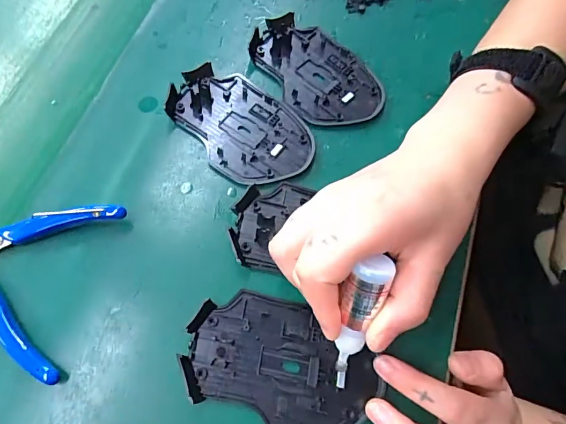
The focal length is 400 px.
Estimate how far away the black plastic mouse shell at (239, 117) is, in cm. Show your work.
Opposite edges: (171, 84), (302, 174)
Real size ≈ 11.9 cm
Size in pixels = √((302 - 171)² + (174 - 84)²) = 159 px
Depth = focal length · real size / size in pixels = 400 · 11.9 / 159 = 29.9 cm
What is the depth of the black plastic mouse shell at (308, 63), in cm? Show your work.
Opposite edges: (265, 19), (369, 122)
Real size ≈ 11.8 cm
Size in pixels = √((369 - 265)² + (122 - 19)²) = 146 px
Depth = focal length · real size / size in pixels = 400 · 11.8 / 146 = 32.3 cm
